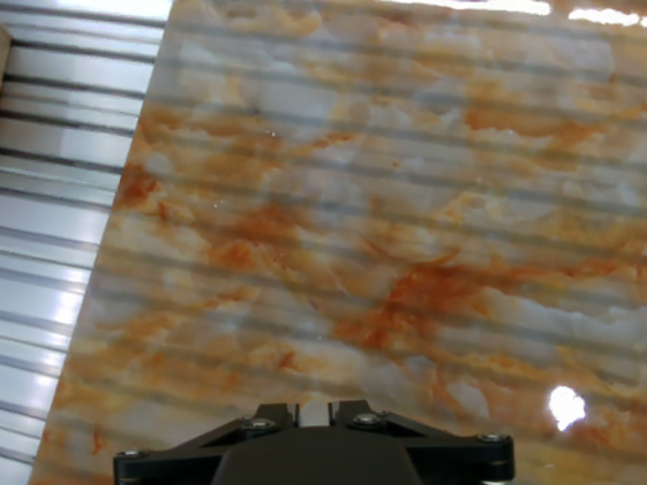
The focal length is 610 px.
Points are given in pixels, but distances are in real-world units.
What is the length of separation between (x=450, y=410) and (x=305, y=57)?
14.09 inches

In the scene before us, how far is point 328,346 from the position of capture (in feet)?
1.757

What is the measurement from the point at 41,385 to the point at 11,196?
193 millimetres

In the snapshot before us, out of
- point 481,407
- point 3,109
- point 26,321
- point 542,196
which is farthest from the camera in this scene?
point 3,109

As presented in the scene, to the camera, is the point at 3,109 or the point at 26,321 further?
the point at 3,109

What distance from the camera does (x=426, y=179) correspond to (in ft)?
1.829

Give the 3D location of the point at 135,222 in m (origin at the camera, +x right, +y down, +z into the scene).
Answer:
(-0.181, -0.019, 0.586)

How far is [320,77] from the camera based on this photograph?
0.594 metres

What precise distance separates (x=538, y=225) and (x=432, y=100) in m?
0.152

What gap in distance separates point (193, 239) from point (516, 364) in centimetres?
31.1

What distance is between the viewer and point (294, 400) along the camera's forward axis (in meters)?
0.528

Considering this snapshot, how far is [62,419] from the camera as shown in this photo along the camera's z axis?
0.552 meters

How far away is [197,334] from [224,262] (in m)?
0.071

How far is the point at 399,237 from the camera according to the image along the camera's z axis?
1.801 ft

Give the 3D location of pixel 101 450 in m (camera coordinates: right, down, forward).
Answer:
(-0.198, 0.186, 0.541)

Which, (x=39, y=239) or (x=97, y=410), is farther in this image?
(x=39, y=239)

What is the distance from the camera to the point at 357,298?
54.2cm

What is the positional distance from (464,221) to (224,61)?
11.25 inches

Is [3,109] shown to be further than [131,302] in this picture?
Yes

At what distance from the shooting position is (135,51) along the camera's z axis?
628 millimetres

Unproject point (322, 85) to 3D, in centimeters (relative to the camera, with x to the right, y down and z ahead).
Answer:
(-0.1, -15.2, 59.2)

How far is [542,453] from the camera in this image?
49.4 cm

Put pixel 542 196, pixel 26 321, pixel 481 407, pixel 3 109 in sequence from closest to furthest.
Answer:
pixel 481 407 < pixel 542 196 < pixel 26 321 < pixel 3 109
